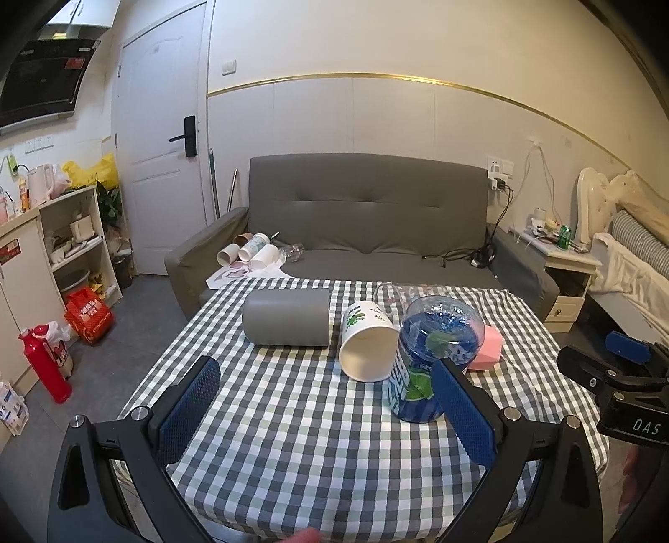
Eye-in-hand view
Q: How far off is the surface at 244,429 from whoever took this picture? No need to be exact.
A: ~20 centimetres.
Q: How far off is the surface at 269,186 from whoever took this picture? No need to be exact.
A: ~114 centimetres.
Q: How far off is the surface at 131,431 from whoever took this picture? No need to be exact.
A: ~5 centimetres.
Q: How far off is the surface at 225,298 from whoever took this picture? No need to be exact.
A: ~41 centimetres.
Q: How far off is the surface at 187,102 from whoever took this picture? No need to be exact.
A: ~104 centimetres.
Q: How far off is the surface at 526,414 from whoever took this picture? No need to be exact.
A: ~19 centimetres.
